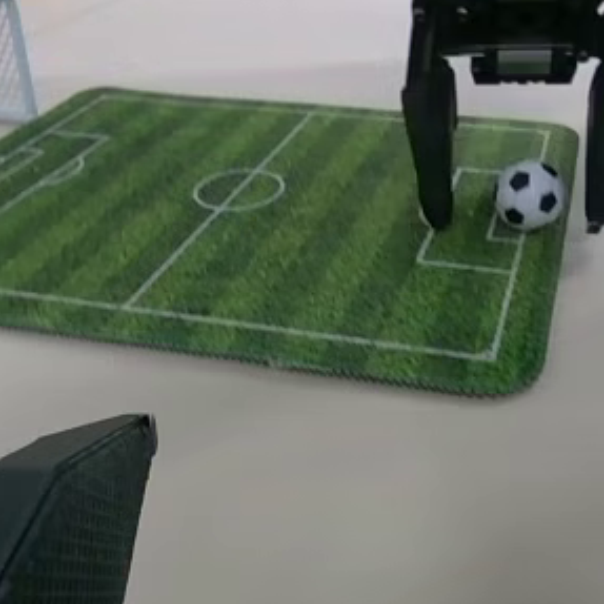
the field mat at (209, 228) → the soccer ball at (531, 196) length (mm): 104
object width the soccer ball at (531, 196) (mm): 22
